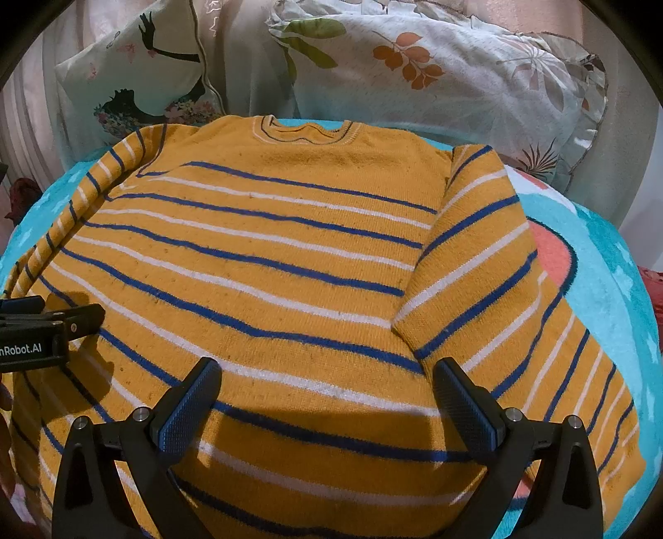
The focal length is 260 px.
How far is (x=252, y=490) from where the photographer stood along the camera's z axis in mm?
73

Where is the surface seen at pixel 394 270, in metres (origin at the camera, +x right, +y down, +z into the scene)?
(0.034, -0.007, 0.127)

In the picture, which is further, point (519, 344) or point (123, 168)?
point (123, 168)

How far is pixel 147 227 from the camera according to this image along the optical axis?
153mm

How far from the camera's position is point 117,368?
9.8 centimetres

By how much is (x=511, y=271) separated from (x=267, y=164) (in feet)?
0.582

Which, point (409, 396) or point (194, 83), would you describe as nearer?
point (409, 396)

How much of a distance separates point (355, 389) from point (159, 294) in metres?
0.115

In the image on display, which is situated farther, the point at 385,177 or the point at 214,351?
the point at 385,177

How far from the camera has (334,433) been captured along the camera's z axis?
8.5 cm

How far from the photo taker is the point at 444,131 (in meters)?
0.260

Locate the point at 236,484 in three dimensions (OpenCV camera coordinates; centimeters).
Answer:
(-3.6, 7.9, 7.4)

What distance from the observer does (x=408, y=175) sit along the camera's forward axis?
0.545 ft

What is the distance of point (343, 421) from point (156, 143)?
0.346 meters

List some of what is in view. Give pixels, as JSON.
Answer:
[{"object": "blanket", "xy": [601, 257]}]

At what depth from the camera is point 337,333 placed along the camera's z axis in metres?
0.109

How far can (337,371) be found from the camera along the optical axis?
98mm

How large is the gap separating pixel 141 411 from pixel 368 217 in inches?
5.79
